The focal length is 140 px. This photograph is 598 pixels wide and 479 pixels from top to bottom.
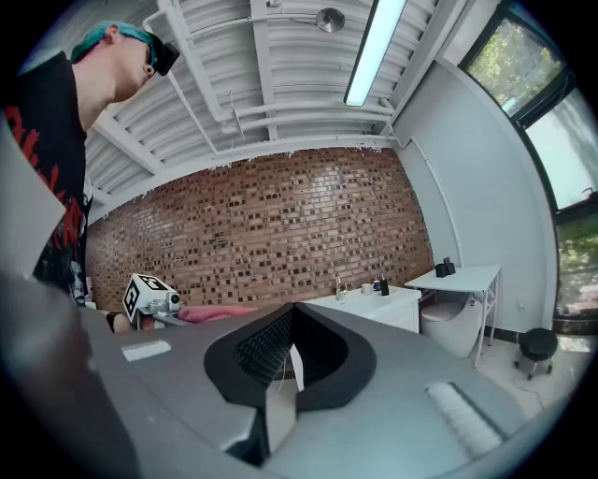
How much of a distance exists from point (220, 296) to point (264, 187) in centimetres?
121.6

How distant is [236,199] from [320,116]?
130.8 centimetres

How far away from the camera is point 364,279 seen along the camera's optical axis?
51.58 inches

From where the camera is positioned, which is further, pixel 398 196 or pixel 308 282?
pixel 398 196

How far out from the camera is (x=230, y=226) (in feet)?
4.509

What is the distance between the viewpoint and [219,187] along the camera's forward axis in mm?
1460

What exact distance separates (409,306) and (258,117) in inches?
94.90

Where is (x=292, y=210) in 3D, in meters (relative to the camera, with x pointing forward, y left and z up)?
(1.425, 0.051, 0.247)

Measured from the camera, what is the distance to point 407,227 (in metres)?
1.431

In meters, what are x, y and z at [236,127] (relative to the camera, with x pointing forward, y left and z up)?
(1.212, 0.643, 1.123)

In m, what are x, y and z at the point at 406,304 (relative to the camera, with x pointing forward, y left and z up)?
(0.807, -0.787, -0.509)

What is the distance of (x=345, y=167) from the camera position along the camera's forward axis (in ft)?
5.088

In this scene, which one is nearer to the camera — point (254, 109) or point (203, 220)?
point (254, 109)

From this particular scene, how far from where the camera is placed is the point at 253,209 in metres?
1.417

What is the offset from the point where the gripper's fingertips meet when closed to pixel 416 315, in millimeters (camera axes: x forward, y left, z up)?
(703, -922, -578)

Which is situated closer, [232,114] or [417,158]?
[232,114]

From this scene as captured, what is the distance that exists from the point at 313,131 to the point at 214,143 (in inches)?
55.57

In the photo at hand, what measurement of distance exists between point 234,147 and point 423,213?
2751 mm

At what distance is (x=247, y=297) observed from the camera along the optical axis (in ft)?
4.092

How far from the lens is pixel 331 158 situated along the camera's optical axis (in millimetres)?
1571

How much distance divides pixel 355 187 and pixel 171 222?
222.5cm

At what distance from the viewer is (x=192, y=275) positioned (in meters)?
1.264

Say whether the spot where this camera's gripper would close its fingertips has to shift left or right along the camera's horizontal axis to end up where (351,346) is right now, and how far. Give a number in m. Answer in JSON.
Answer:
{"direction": "right", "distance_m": 0.030}

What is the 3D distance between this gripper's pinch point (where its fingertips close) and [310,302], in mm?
1258

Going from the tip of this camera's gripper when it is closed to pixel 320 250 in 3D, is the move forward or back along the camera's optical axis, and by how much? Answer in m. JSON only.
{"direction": "forward", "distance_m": 1.248}
